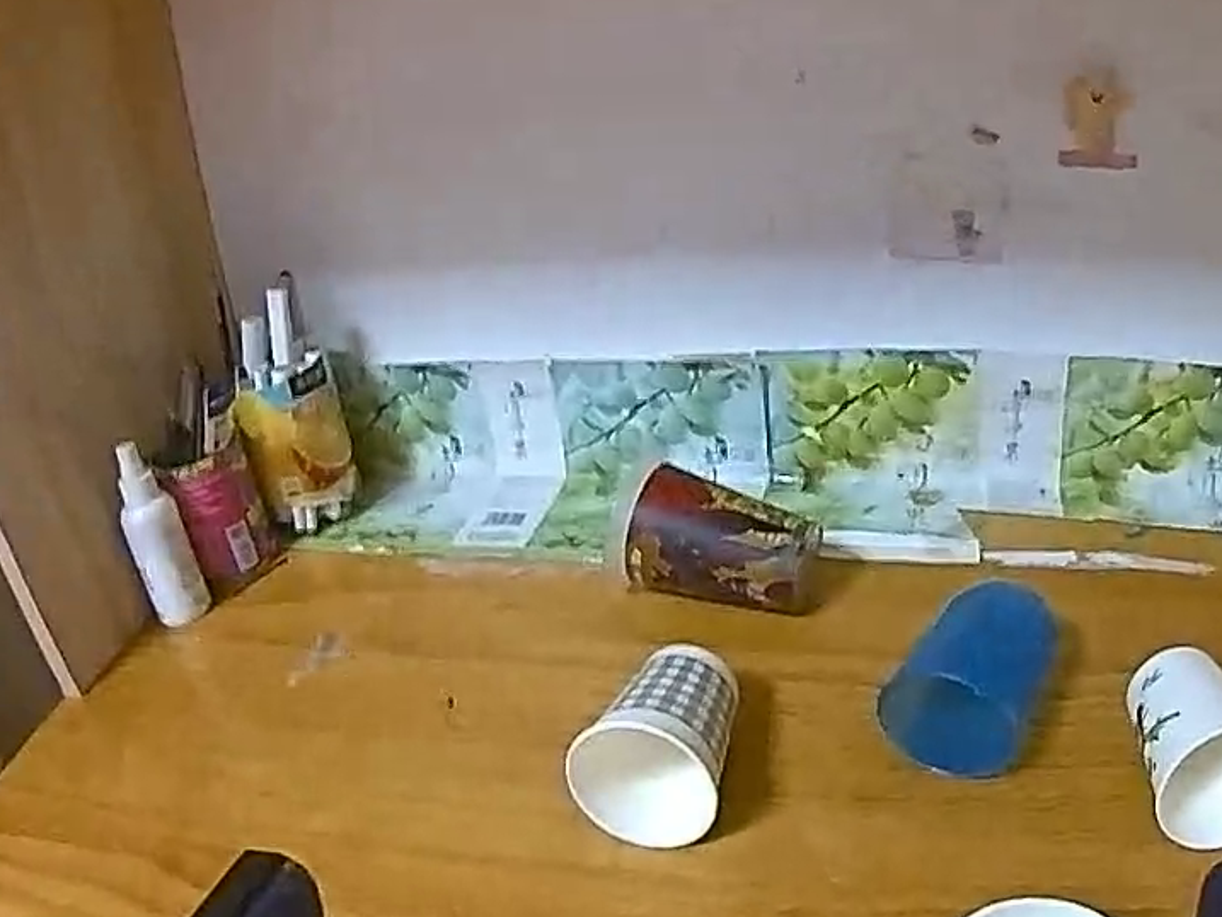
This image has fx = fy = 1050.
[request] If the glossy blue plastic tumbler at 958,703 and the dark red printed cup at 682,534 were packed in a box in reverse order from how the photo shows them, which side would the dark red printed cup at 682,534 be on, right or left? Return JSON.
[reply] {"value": "right"}
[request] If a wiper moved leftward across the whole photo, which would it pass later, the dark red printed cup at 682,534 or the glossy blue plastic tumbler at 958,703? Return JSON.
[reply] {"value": "the dark red printed cup"}
